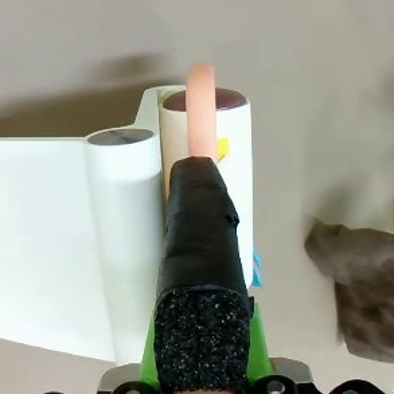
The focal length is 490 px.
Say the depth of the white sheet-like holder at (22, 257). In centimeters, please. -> 19.9 centimeters
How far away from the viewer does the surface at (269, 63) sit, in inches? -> 12.1 inches
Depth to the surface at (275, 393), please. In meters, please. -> 0.106 meters
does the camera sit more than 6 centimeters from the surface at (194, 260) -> Yes
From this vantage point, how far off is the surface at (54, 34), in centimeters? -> 21.9 centimeters
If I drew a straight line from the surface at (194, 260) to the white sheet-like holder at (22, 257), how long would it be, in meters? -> 0.115 meters
